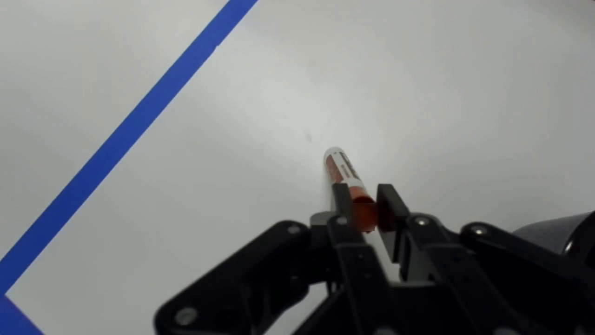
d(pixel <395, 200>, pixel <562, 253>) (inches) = 3.6
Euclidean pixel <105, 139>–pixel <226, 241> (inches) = 5.7
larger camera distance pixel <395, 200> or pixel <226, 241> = pixel <226, 241>
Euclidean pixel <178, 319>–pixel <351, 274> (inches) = 1.7
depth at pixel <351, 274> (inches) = 3.6
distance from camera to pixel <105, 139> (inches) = 12.0
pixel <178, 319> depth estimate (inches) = 3.2
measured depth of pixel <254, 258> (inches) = 4.1
